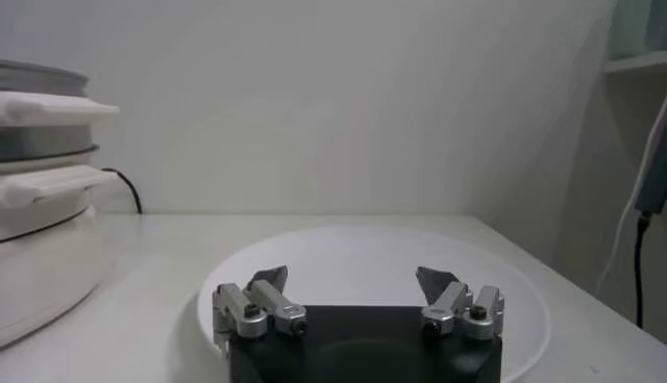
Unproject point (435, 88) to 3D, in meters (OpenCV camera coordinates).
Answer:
(0.174, -0.185, 0.606)

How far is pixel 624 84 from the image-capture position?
2.012ft

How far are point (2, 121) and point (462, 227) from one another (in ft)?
1.921

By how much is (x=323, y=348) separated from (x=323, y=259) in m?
0.302

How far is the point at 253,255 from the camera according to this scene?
15.73 inches

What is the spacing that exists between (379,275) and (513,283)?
5.66 inches

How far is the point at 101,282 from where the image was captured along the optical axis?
1.248 feet

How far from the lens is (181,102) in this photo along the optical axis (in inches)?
23.63

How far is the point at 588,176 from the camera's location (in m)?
0.656

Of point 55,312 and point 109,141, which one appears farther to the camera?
point 109,141

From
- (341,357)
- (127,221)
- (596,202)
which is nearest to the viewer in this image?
(341,357)

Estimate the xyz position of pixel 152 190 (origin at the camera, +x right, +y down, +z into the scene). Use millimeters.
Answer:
(-345, -4, 634)

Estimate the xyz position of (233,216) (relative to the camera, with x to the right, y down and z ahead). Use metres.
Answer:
(-0.192, 0.045, 0.633)

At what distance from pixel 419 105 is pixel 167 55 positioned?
449mm

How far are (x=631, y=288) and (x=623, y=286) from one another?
0.045 ft

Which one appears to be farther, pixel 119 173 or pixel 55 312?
pixel 119 173

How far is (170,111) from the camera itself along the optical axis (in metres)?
0.603

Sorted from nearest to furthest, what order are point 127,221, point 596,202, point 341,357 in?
point 341,357, point 127,221, point 596,202

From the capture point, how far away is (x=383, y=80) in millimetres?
601

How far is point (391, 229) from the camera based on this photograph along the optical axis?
48.3cm

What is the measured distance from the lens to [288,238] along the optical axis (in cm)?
44.5

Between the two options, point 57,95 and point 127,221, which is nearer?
point 57,95

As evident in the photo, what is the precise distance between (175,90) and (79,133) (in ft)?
1.011
